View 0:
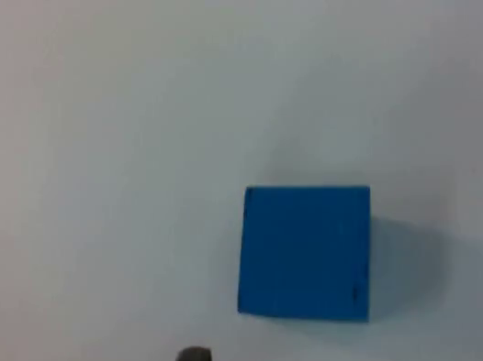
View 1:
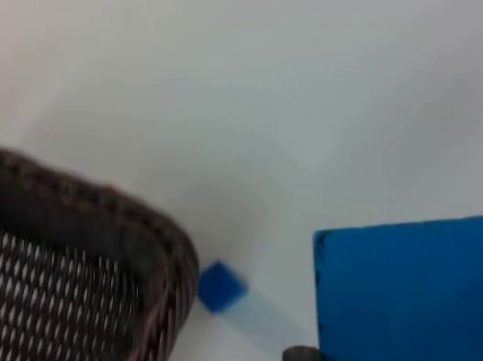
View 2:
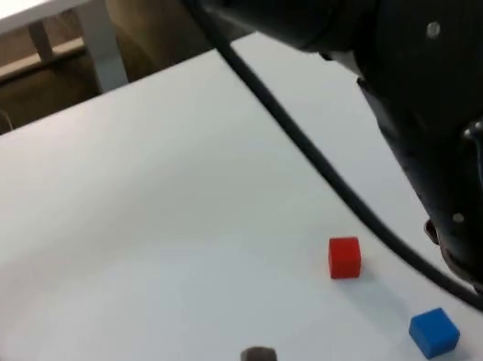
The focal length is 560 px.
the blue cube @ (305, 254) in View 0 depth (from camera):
8.7 inches
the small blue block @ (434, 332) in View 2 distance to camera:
19.1 inches
